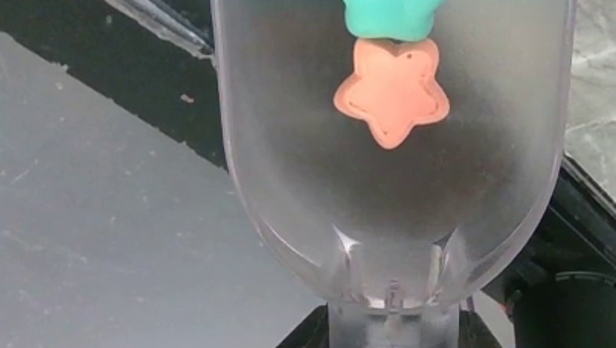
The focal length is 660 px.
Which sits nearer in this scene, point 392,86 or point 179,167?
point 392,86

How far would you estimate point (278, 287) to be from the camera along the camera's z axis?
38.9 centimetres

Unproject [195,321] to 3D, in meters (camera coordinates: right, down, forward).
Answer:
(-0.069, 0.093, 0.428)

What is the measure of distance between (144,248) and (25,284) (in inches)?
3.55

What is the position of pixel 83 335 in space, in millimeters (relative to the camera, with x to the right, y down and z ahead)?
(-145, 106, 456)

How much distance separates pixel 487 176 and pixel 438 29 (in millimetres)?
26

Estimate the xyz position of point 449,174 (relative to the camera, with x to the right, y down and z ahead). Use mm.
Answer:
(24, 0, 111)

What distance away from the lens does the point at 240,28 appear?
0.110m

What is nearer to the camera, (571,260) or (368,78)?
(368,78)

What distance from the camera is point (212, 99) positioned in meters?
0.287

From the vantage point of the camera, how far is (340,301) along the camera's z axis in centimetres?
11.4

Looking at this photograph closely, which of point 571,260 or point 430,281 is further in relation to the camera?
point 571,260

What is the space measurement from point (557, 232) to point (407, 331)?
0.236 m

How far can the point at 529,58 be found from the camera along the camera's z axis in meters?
0.107

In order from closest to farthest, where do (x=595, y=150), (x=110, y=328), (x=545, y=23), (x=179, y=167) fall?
(x=545, y=23) → (x=595, y=150) → (x=179, y=167) → (x=110, y=328)

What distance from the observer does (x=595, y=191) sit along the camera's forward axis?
0.306 meters

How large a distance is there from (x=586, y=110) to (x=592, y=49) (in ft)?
0.105

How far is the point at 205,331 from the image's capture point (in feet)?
1.438

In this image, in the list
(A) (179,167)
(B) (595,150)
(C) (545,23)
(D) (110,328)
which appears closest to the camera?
(C) (545,23)

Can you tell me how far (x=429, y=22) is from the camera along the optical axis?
106 mm

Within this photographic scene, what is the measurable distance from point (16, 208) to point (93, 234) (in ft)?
0.124

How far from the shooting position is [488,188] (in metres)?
0.111
